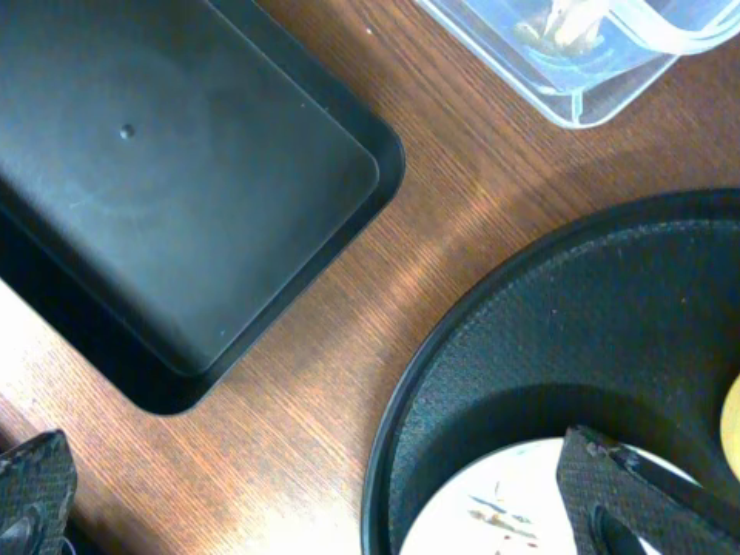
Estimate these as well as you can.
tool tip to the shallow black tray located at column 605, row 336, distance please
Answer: 23.7cm
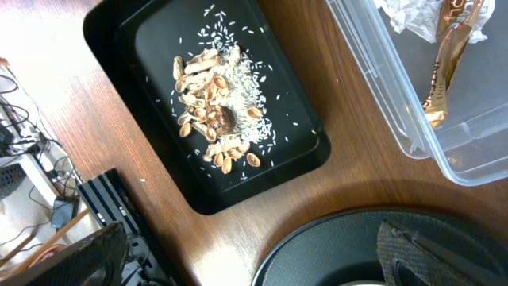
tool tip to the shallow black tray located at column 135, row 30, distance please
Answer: 31.3cm
